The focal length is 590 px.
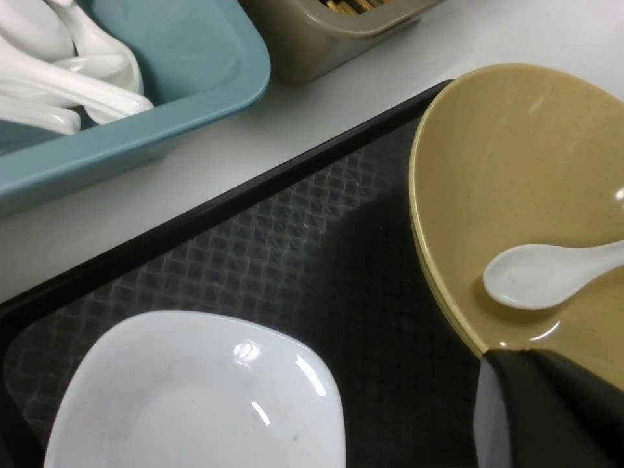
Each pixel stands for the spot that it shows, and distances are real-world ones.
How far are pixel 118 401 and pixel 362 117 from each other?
252 millimetres

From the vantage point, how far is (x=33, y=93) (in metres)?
0.294

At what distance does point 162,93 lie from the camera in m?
0.332

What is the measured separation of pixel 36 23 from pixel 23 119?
61 millimetres

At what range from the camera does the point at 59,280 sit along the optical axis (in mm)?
280

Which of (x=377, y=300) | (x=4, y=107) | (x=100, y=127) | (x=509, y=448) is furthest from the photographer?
(x=377, y=300)

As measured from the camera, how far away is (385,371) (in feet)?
1.068

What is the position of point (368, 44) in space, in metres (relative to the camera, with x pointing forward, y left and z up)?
(0.425, -0.041, 0.136)

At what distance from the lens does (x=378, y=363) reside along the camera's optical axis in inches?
12.86

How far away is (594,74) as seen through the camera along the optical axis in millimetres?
546

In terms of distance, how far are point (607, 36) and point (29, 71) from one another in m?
0.531

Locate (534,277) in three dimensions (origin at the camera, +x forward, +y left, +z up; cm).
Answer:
(35.9, -13.5, -2.7)

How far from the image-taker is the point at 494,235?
15.16 inches

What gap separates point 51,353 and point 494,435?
22.7 centimetres

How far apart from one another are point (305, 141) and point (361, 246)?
8.0cm

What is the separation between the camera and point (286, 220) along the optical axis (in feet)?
1.147

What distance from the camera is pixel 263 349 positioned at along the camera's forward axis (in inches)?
10.97

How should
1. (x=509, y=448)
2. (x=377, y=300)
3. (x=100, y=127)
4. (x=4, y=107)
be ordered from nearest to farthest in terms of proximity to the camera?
(x=509, y=448) < (x=100, y=127) < (x=4, y=107) < (x=377, y=300)

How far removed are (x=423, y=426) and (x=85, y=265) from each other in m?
0.196

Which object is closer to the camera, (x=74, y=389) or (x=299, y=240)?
(x=74, y=389)

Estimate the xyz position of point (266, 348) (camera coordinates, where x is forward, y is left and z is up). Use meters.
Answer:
(0.279, 0.022, -0.055)

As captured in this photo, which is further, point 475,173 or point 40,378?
point 475,173

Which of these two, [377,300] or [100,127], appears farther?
[377,300]
